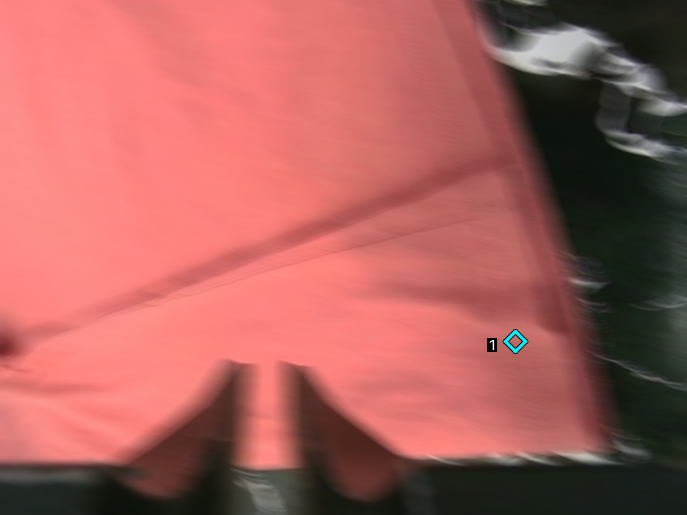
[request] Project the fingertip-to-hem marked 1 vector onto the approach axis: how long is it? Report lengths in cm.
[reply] 3.9
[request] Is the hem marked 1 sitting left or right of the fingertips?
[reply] right
